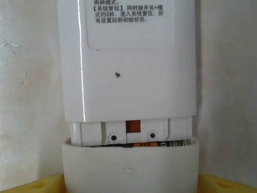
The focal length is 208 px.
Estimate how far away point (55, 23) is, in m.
0.090
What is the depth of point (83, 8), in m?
0.074
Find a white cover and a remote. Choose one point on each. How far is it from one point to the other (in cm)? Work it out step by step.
White cover: at (129, 181), depth ≈ 8.2 cm
Remote: at (128, 57), depth ≈ 7.7 cm
Difference across the image ≈ 4.8 cm
Depth difference = 8.2 - 7.7 = 0.5 cm
Distance = √(difference across the image² + depth difference²) = √(4.8² + 0.5²) = 4.8 cm
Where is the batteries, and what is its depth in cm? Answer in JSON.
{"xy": [146, 145], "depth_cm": 8.5}
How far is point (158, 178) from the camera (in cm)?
8.2
